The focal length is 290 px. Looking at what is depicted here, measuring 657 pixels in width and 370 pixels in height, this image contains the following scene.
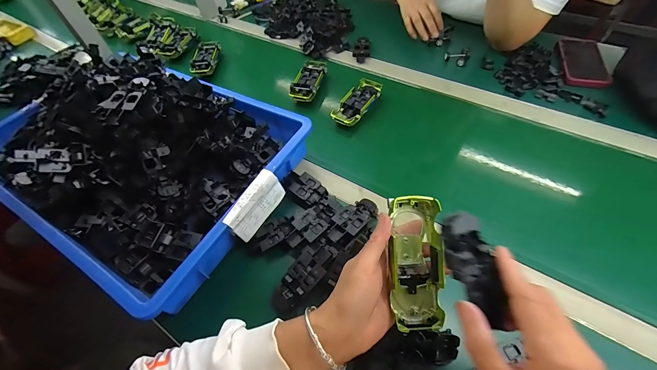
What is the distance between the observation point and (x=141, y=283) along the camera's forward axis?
0.399m

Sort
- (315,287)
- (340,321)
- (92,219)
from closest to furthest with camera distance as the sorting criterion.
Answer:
(340,321), (315,287), (92,219)

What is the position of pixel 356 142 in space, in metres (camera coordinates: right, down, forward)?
(0.079, -0.119, 0.821)

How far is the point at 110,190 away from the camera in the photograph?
44.3 cm

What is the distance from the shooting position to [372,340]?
282mm

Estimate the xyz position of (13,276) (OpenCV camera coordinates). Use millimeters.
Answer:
(-1215, 352, 1128)

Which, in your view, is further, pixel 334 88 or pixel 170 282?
pixel 334 88

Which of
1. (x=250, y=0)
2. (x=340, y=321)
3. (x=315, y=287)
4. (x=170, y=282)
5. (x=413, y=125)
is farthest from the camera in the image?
(x=250, y=0)

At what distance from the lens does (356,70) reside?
2.393 ft

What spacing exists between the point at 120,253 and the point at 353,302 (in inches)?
13.20

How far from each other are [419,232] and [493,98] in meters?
0.441

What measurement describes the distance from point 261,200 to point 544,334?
0.356m

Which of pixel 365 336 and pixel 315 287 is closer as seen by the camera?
pixel 365 336

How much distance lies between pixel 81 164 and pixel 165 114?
0.149 metres

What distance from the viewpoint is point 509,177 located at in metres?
0.510

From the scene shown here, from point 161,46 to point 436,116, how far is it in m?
0.798

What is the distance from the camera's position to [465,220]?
24.8 cm

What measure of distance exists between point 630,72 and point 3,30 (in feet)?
5.615

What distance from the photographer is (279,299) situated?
15.50 inches

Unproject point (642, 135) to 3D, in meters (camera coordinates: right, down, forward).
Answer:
(0.566, -0.090, 0.528)

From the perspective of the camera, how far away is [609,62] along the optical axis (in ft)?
2.075

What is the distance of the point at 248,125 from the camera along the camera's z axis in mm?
560

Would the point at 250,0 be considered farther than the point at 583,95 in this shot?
Yes
